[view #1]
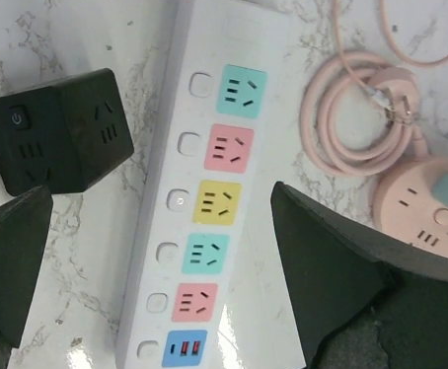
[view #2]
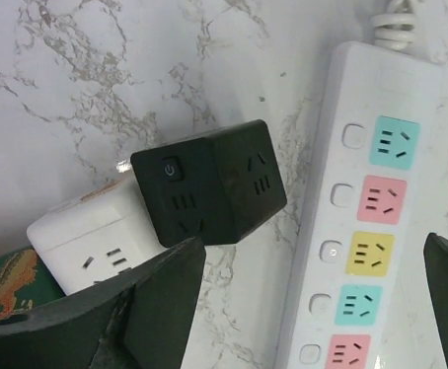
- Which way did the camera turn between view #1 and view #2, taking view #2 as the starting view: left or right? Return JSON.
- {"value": "right"}
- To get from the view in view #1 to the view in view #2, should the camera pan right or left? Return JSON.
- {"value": "left"}
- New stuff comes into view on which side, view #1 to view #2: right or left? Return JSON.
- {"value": "left"}
